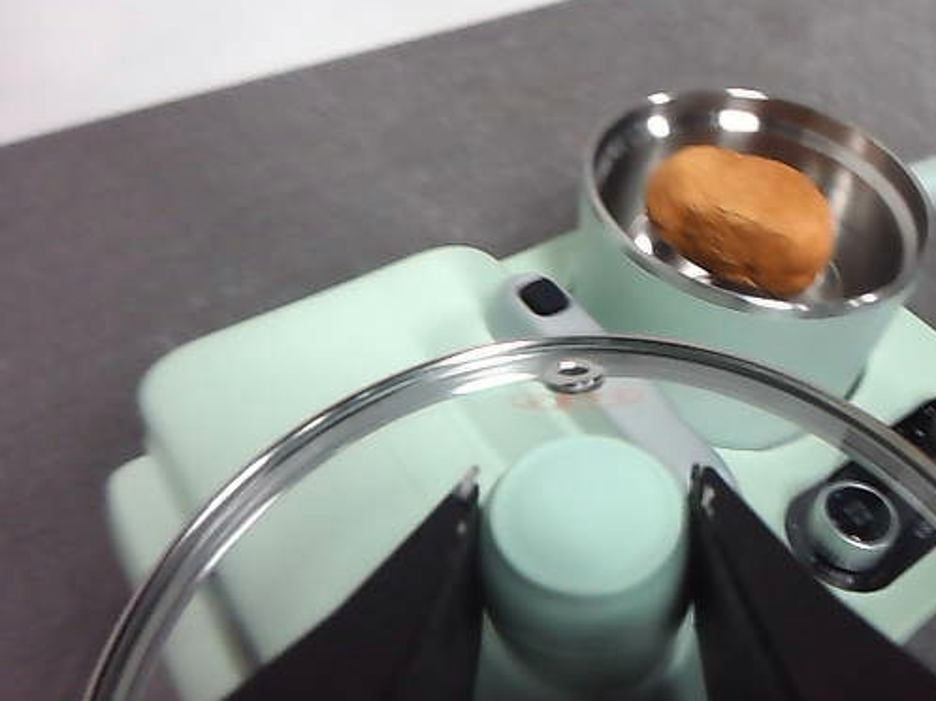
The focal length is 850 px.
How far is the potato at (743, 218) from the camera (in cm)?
39.0
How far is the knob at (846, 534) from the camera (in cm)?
34.8
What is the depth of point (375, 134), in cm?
61.8
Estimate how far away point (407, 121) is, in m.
0.633
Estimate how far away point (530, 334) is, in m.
0.342
